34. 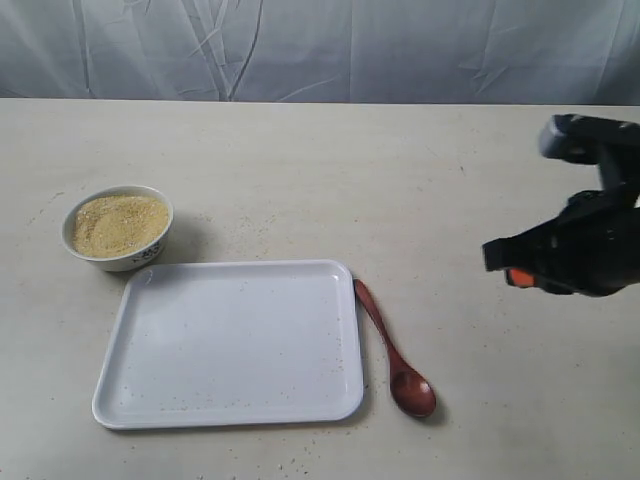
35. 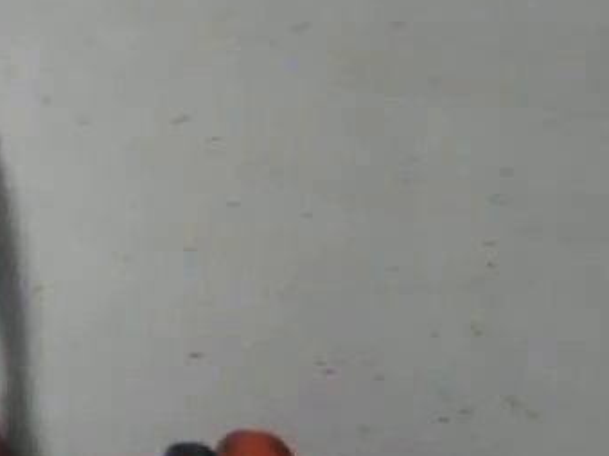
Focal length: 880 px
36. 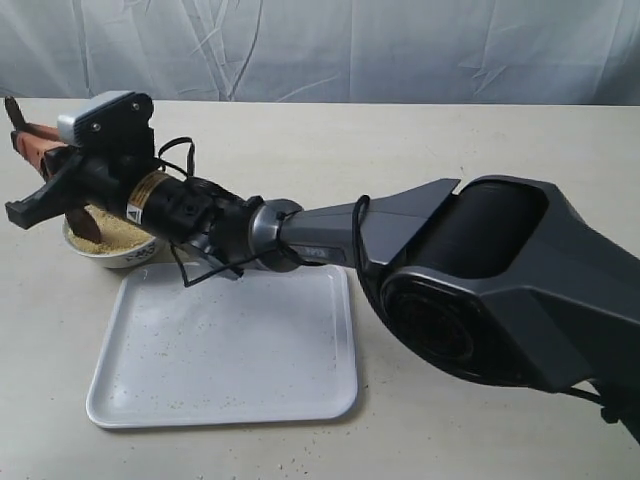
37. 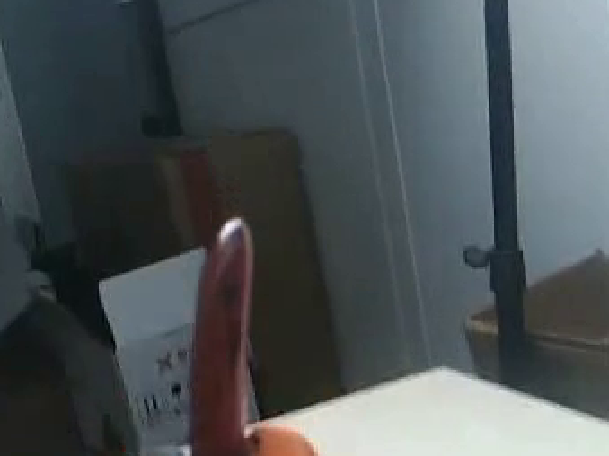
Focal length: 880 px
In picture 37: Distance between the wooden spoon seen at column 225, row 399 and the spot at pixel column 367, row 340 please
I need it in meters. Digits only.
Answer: 1.411
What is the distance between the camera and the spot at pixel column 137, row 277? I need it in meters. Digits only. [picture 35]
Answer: 0.266
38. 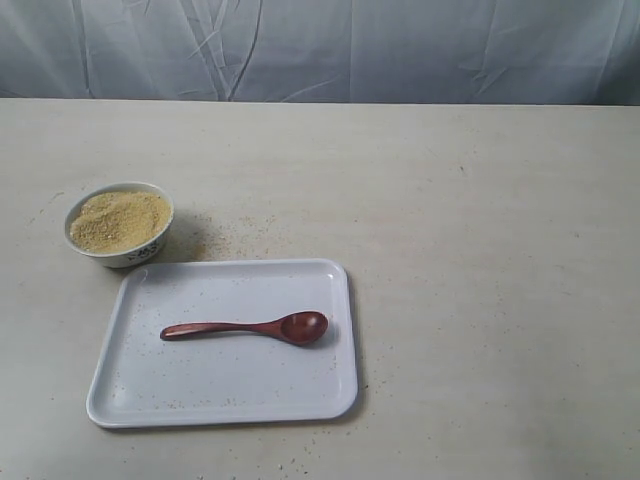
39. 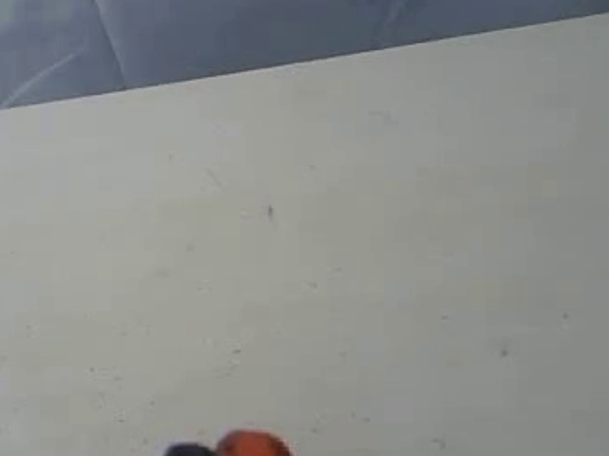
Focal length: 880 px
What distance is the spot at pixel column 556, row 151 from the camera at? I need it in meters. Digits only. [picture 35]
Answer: 0.256
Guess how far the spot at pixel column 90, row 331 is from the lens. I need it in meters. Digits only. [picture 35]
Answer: 0.264
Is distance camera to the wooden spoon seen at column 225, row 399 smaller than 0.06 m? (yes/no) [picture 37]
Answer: No.
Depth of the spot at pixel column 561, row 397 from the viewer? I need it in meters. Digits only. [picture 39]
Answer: 0.443
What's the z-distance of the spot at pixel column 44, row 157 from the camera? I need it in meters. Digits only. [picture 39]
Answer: 0.665
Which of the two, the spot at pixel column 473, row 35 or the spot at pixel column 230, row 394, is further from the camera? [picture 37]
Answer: spot at pixel column 473, row 35
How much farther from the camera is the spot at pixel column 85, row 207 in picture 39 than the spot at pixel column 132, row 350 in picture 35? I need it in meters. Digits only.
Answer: 0.350
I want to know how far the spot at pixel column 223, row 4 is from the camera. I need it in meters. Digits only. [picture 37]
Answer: 1.691
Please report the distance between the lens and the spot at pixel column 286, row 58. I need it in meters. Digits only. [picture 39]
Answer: 0.818
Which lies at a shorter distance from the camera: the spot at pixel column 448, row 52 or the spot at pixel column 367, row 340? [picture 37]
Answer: spot at pixel column 448, row 52
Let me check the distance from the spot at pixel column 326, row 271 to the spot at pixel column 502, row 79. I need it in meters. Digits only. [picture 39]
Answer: 0.214
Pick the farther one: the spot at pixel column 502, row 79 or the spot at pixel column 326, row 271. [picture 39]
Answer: spot at pixel column 502, row 79
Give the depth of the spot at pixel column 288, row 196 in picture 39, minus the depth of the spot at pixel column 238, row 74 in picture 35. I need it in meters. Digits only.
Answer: 0.312
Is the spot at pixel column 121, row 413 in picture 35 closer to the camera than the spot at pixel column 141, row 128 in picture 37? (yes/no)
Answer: Yes.
